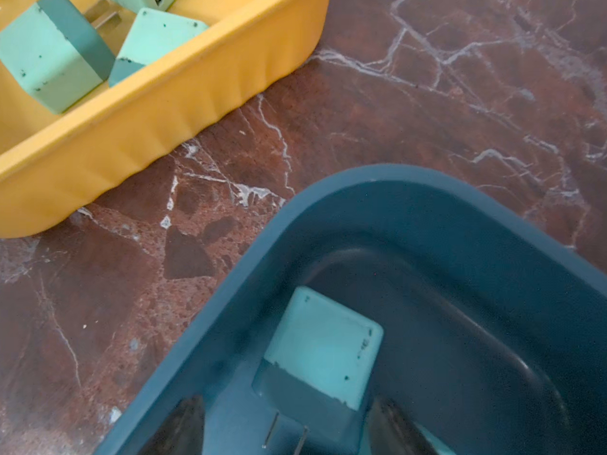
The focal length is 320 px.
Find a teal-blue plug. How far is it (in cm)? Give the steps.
Position in the image: (319, 358)
Opposite edges: (262, 358), (360, 405)
Apparent size = √((360 - 262)² + (405 - 358)²) = 109 px
Physical size ≈ 4.2 cm
Distance = focal length · physical size / apparent size = 320 · 4.2 / 109 = 12.3 cm
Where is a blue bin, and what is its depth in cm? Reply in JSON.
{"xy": [588, 412], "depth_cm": 13.1}
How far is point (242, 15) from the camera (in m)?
0.121
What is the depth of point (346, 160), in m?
0.178
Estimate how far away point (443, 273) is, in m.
0.145
